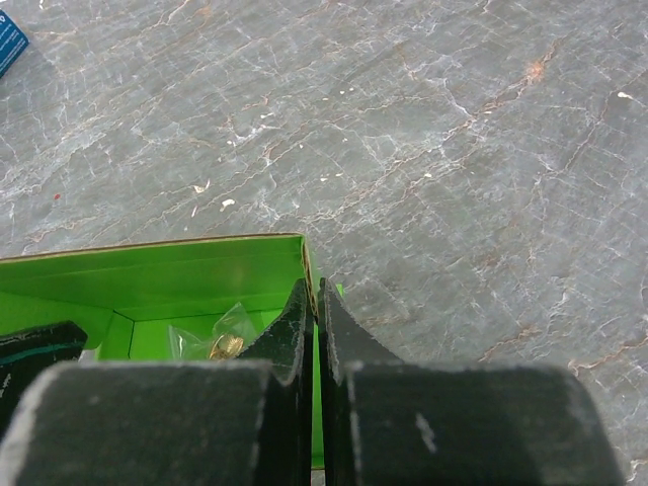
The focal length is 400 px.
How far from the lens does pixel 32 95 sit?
339 mm

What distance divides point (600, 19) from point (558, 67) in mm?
59

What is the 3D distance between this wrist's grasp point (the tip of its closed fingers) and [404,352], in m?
0.079

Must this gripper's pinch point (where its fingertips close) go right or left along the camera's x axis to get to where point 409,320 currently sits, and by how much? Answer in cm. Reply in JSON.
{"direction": "right", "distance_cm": 4.9}

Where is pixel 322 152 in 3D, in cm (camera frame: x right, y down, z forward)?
(0.0, -6.2, 26.7)

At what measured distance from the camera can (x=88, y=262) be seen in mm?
152

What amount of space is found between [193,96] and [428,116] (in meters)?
0.181

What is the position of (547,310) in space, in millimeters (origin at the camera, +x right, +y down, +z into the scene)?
(116, 34, 202)

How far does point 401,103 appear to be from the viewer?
277mm

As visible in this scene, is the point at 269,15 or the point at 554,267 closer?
the point at 554,267

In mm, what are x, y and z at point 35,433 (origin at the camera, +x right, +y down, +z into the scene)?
(-22, 15, 31)

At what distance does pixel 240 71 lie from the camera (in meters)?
0.315

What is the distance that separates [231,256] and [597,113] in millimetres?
249

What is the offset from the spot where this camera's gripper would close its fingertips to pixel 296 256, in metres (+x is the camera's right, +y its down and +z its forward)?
(-0.008, -0.013, 0.012)

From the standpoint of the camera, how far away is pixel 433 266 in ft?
0.726

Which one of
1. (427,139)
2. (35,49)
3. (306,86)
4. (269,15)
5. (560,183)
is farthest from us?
(35,49)

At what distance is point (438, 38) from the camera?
0.301 meters

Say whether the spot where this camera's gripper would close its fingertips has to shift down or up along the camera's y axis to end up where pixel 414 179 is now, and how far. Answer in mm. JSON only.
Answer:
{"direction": "up", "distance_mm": 58}

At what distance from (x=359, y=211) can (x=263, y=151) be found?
0.274ft

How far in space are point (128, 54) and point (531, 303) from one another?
37.1 centimetres

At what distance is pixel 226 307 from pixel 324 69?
0.650ft

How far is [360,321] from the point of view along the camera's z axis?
21.3 cm

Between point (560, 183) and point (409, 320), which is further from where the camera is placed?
point (560, 183)

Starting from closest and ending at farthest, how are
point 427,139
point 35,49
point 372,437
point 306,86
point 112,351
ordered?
point 372,437 < point 112,351 < point 427,139 < point 306,86 < point 35,49

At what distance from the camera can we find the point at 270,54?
0.320m

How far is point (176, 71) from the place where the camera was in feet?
1.070

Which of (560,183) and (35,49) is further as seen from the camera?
(35,49)
